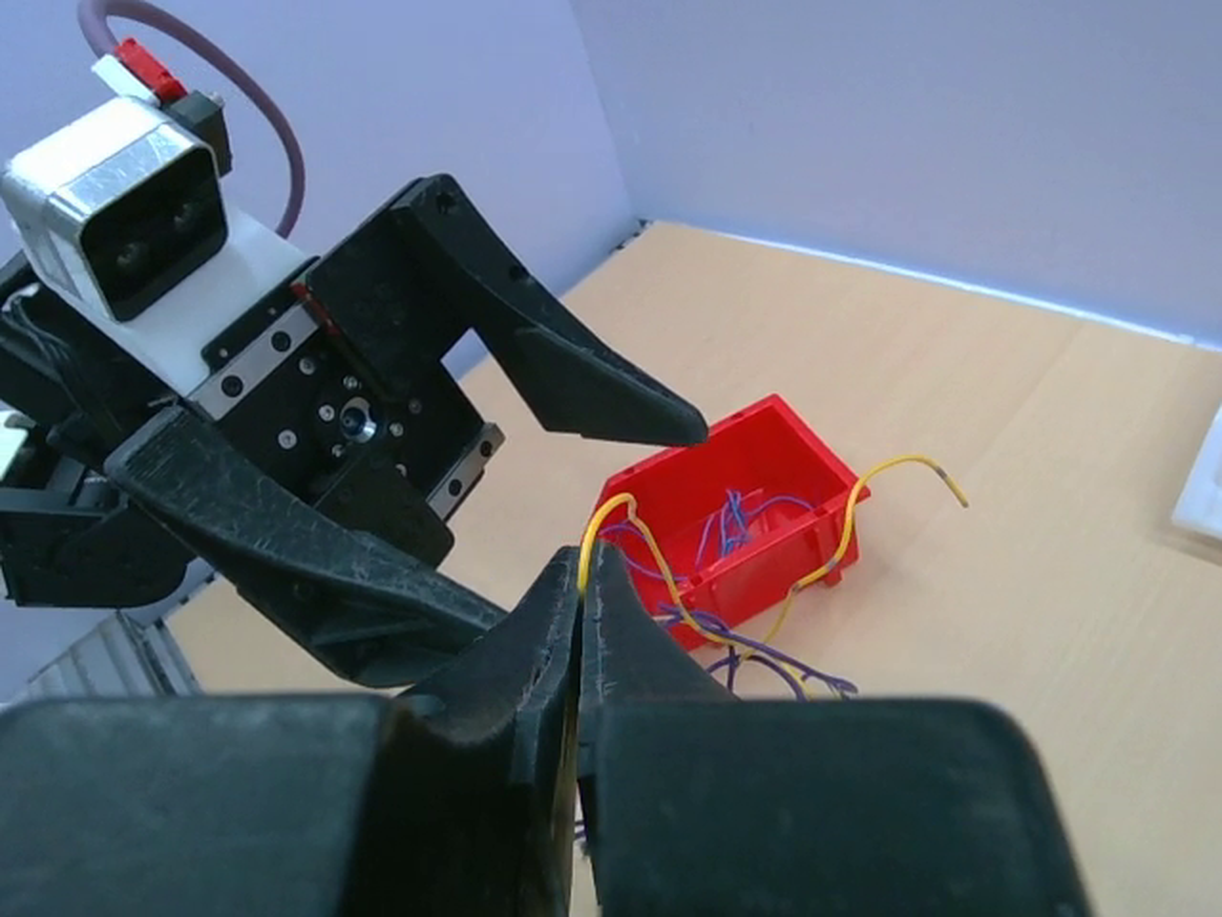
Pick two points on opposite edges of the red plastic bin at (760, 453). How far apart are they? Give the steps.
Physical size ≈ 14.7 cm
Edges: (668, 562), (817, 435)
Apparent size = √((817 - 668)² + (562 - 435)²) = 196 px
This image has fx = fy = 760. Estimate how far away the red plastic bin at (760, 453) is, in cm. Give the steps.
Depth = focal length × physical size / apparent size = 760 × 14.7 / 196 = 57.0 cm
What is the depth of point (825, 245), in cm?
79.1
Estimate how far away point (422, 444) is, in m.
0.27
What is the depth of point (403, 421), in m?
0.26
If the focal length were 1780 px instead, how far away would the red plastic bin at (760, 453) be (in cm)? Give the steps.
Depth = focal length × physical size / apparent size = 1780 × 14.7 / 196 = 133.5 cm
